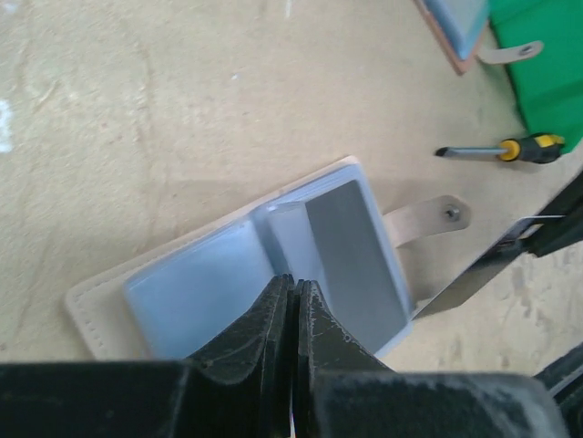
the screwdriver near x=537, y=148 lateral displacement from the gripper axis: Right: 20.9 cm.
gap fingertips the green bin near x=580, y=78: 34.2 cm.
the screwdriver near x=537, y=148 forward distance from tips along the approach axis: 20.4 cm.
